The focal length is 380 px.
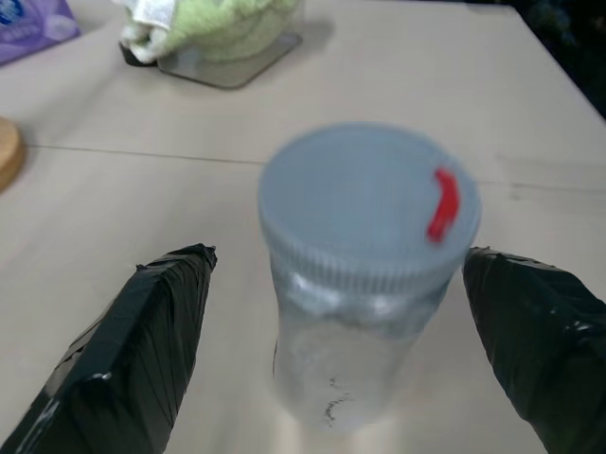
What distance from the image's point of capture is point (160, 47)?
290 millimetres

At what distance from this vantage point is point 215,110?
314 mm

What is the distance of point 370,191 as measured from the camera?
8.3cm

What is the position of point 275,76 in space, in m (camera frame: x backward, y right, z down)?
(-0.355, -0.021, -0.143)

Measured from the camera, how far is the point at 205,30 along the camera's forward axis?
29.4 cm

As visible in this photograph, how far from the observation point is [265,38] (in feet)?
1.095

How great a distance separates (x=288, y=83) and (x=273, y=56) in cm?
4.2

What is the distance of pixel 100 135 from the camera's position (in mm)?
288

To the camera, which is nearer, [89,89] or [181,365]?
[181,365]

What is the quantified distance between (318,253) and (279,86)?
0.303 meters

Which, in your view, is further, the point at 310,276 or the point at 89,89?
the point at 89,89

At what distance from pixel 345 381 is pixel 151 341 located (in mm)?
64

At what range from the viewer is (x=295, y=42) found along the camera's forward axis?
395 millimetres

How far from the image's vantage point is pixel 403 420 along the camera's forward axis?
0.458 feet

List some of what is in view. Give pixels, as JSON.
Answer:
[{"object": "clear jar", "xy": [365, 285]}]

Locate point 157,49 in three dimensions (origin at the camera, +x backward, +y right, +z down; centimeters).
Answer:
(-29.2, -11.0, -14.0)

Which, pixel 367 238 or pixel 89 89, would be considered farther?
pixel 89 89
